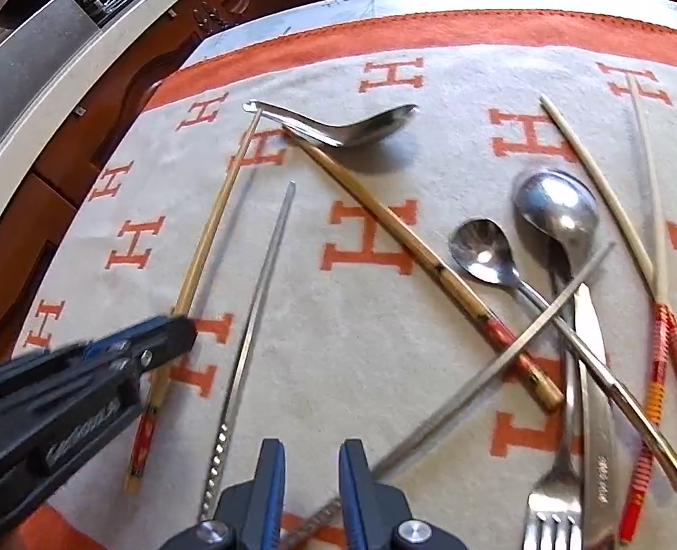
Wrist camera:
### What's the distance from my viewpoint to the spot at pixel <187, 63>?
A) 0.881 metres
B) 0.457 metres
B)

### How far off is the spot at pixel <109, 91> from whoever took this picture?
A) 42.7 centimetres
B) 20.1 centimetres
A)

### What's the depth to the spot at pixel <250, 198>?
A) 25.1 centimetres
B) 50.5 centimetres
A)

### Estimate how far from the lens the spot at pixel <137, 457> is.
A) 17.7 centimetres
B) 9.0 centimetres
A)

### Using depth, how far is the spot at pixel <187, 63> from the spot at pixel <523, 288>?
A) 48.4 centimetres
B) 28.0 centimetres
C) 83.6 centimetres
A)

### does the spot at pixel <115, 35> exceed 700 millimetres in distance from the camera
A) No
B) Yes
A)

